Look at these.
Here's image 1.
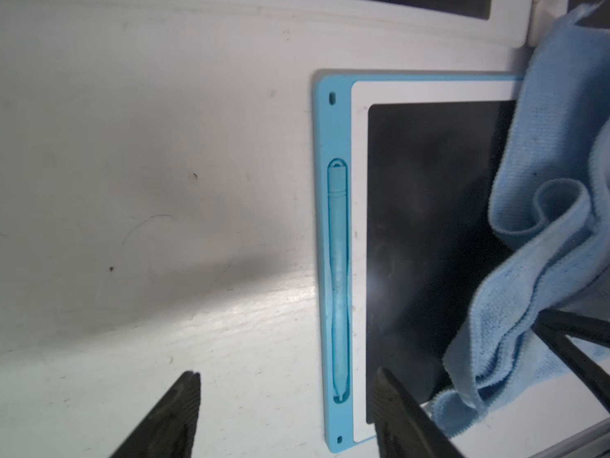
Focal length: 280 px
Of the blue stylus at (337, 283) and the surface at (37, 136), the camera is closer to the surface at (37, 136).
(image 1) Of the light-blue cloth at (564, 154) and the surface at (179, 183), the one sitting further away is the light-blue cloth at (564, 154).
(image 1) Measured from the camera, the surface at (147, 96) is 9.8 centimeters away.
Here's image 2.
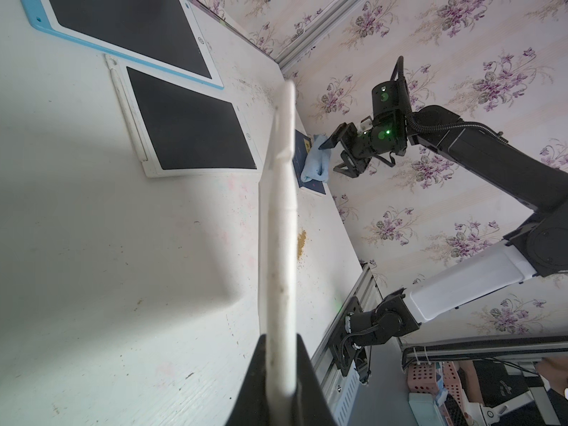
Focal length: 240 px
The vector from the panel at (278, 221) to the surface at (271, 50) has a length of 90.6 centimeters.
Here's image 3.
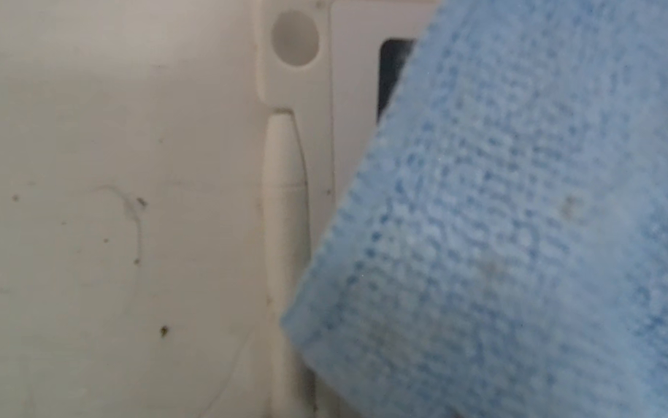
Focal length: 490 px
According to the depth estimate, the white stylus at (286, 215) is 8.0 centimeters from the camera.
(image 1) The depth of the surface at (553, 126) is 16.4 centimeters.
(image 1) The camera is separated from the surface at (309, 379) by 15.2 centimeters.
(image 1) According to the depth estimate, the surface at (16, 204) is 9.1 centimeters from the camera.
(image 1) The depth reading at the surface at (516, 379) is 18.4 centimeters.
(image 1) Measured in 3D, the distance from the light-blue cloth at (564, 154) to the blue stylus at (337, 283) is 15.2 centimeters.
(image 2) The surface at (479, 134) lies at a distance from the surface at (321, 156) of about 32.6 centimeters.
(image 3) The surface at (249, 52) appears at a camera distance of 7.5 centimeters.
